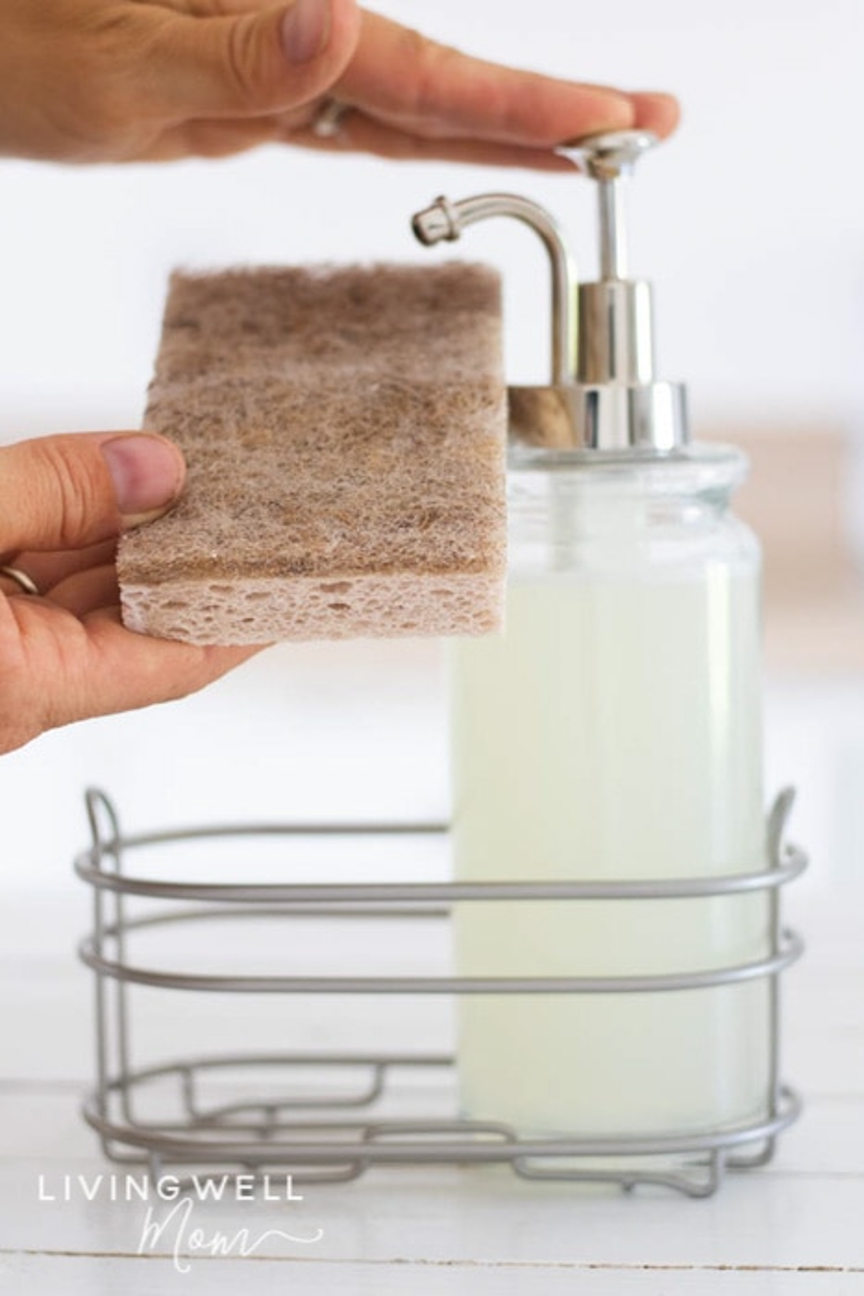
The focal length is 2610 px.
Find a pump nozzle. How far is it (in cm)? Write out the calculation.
Location: (587, 317)
Endpoints: (557, 150), (620, 450)
Span in the image = sqrt((620 - 557)**2 + (450 - 150)**2) = 307 px
Physical span ~ 6.1 cm
Depth = focal length * physical span / span in the image = 2610 * 6.1 / 307 = 51.9 cm
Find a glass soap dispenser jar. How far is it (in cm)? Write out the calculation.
Location: (607, 732)
Endpoints: (600, 139), (622, 1132)
Span in the image = sqrt((622 - 600)**2 + (1132 - 139)**2) = 993 px
Physical span ~ 19.4 cm
Depth = focal length * physical span / span in the image = 2610 * 19.4 / 993 = 51.0 cm
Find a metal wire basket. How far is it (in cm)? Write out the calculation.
Location: (354, 1080)
Endpoints: (98, 980), (776, 1058)
Span in the image = sqrt((776 - 98)**2 + (1058 - 980)**2) = 682 px
Physical span ~ 14.6 cm
Depth = focal length * physical span / span in the image = 2610 * 14.6 / 682 = 55.9 cm
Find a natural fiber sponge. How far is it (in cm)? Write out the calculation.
Location: (326, 456)
Endpoints: (222, 641), (448, 263)
Span in the image = sqrt((448 - 222)**2 + (641 - 263)**2) = 440 px
Physical span ~ 8.3 cm
Depth = focal length * physical span / span in the image = 2610 * 8.3 / 440 = 49.2 cm
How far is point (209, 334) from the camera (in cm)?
54.9
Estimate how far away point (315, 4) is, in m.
0.514
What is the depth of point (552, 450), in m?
0.517
